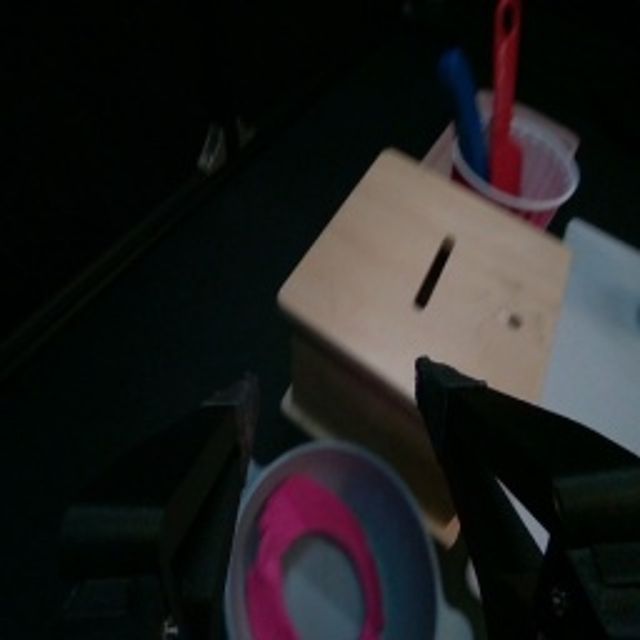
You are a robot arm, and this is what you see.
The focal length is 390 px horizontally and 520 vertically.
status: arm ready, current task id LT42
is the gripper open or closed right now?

the gripper is open.

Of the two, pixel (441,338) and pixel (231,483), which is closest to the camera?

Pixel (231,483).

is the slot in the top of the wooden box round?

no, it's long and narrow

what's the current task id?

the current task id is LT42.

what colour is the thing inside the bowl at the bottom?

it's bright pink.

